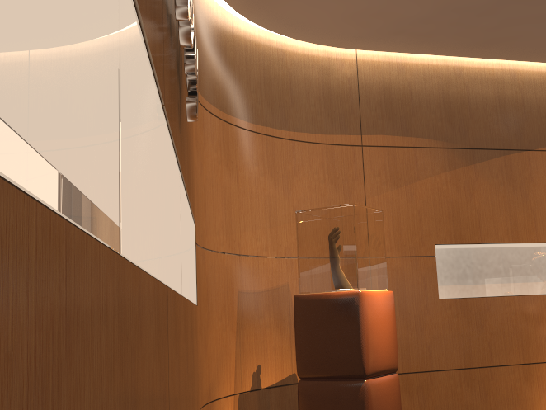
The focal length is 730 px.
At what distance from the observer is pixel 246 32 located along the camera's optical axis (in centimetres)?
495

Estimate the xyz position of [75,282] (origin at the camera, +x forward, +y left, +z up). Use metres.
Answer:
(0.59, 0.16, -0.06)

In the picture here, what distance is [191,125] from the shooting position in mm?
3548

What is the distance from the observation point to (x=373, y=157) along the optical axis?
17.8ft

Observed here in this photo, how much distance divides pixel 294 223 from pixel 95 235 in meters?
4.34

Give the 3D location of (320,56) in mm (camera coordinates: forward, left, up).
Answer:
(5401, -352, 1102)

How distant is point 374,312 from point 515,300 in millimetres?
1866

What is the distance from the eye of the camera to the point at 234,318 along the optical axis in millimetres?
4453

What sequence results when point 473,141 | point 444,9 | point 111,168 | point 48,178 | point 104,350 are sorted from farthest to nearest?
point 473,141 > point 444,9 > point 111,168 > point 104,350 > point 48,178

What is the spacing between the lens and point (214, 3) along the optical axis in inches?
181

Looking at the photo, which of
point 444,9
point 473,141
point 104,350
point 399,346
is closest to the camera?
point 104,350

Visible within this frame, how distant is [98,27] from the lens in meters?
0.78

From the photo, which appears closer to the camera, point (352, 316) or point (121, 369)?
point (121, 369)

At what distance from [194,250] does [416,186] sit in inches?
95.4

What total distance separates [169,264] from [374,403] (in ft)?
8.50

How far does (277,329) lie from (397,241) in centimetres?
118

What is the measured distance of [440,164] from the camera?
5551 mm

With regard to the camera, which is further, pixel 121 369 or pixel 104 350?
pixel 121 369

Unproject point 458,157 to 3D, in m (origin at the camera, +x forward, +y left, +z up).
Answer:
(5.60, -1.44, 0.37)

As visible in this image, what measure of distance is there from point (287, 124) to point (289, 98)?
0.66ft

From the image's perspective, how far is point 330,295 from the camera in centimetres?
419

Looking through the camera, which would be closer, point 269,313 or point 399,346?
point 269,313

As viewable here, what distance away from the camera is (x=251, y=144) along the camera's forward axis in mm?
4849
